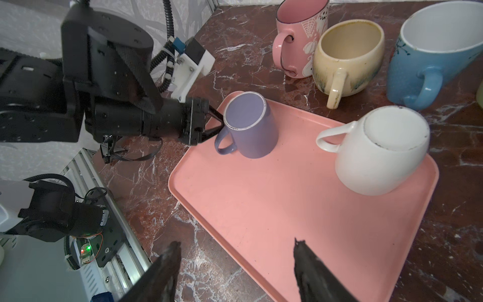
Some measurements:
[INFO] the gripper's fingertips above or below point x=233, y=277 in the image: above
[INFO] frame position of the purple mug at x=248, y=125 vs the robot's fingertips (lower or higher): higher
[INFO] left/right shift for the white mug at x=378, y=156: right 15.0cm
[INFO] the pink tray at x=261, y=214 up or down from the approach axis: down
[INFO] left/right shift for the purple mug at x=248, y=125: right 2.4cm
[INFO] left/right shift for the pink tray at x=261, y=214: right 4.6cm
